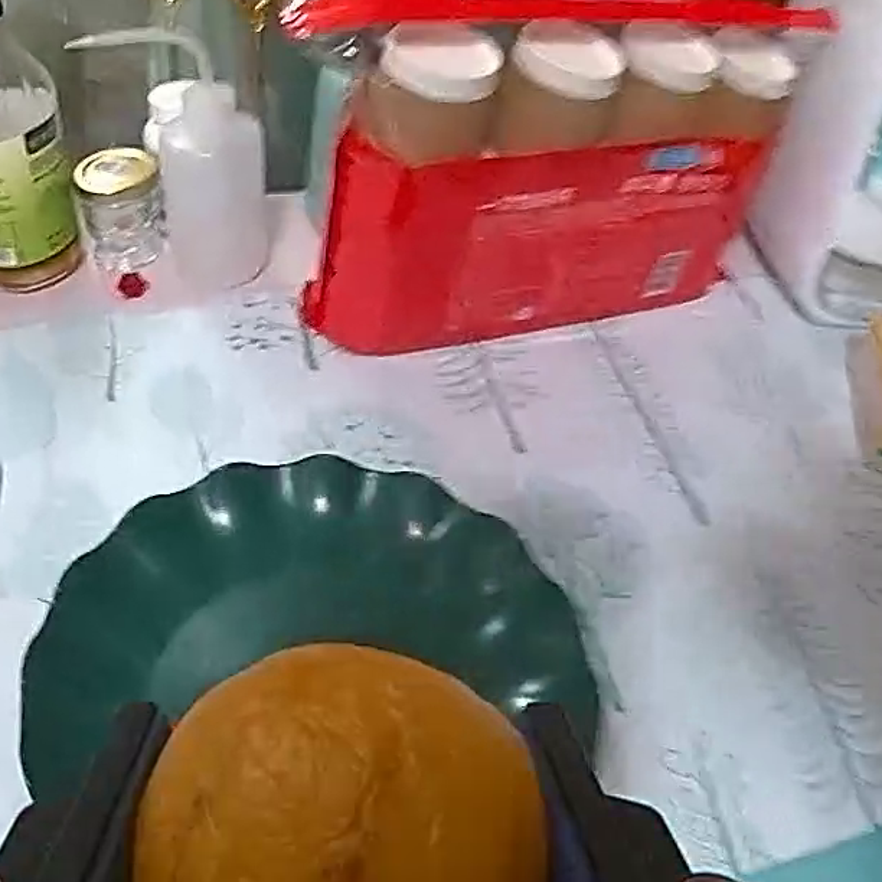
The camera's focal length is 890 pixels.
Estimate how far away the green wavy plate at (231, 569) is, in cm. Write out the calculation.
Actual size ~ 23.1 cm
Opposite edges: (31, 643), (559, 588)
Size in pixels = sqrt((559 - 31)**2 + (643 - 588)**2) = 531 px
Depth = focal length * actual size / size in pixels = 890 * 23.1 / 531 = 38.7 cm
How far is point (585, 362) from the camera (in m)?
0.51
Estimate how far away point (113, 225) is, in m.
0.53
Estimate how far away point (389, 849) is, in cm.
8.1
